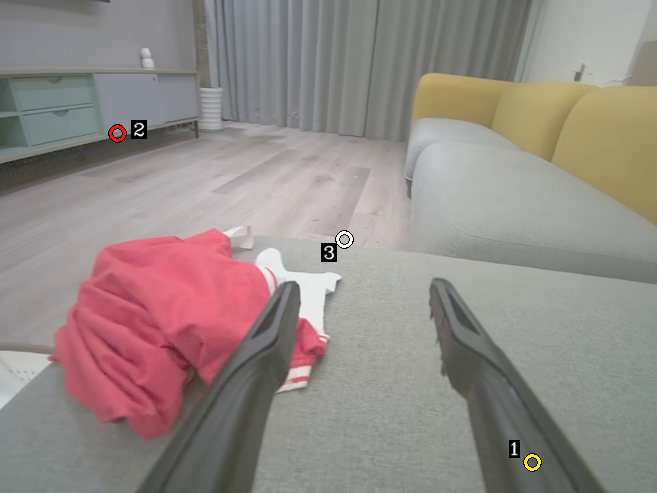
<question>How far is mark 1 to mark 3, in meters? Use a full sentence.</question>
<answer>Measured point to point, mark 1 and mark 3 are 1.31 meters apart.</answer>
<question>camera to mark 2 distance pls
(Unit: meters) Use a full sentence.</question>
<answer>Mark 2 is at a depth of 2.12 meters.</answer>
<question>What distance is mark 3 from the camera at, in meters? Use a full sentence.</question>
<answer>The z-distance from the camera to mark 3 is 1.35 meters.</answer>
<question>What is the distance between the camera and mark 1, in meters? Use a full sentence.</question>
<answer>The camera depth at mark 1 is 0.05 meters.</answer>
